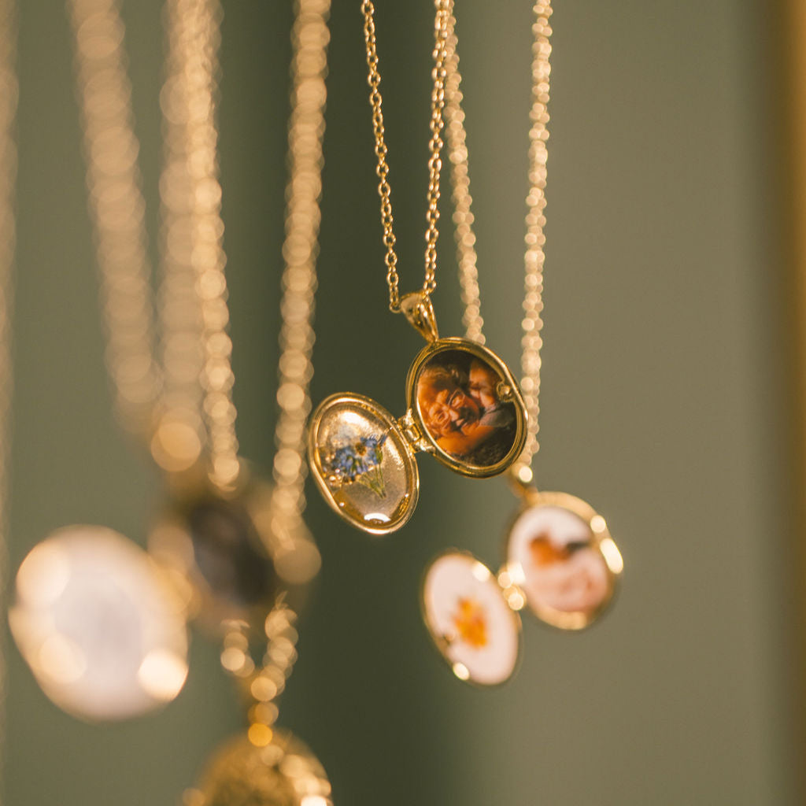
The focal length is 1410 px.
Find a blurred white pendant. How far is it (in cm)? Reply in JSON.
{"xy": [99, 626], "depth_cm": 14.8}
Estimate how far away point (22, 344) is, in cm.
18.8
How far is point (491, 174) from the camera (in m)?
0.166
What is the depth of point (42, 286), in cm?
18.9
